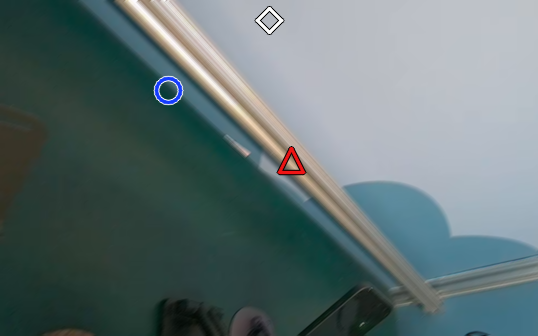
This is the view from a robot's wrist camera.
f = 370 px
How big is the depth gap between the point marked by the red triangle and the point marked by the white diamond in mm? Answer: 97
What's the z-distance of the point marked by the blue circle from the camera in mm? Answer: 462
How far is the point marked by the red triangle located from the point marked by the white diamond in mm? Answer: 168
